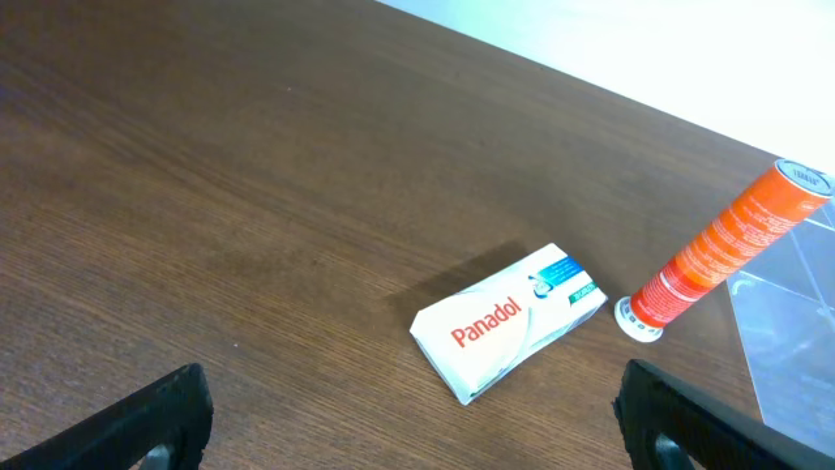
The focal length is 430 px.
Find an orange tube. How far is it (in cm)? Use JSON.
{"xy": [789, 191], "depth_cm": 19.7}
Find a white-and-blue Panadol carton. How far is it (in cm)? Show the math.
Position in the image: (479, 332)
Edge pixels: (483, 281), (534, 352)
Size in the image = sqrt((534 - 483)**2 + (352 - 281)**2) = 87 px
Physical size ~ 4.9 cm
Depth = focal length * physical size / size in the image = 430 * 4.9 / 87 = 24.2 cm
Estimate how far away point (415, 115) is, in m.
0.410
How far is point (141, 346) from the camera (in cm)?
21.1
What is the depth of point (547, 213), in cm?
35.7
